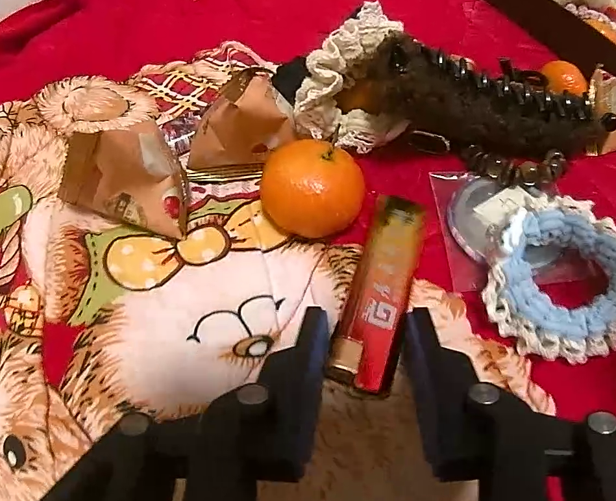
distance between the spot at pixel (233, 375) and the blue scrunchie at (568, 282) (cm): 12.3
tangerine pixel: (312, 188)
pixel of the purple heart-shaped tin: purple heart-shaped tin not visible
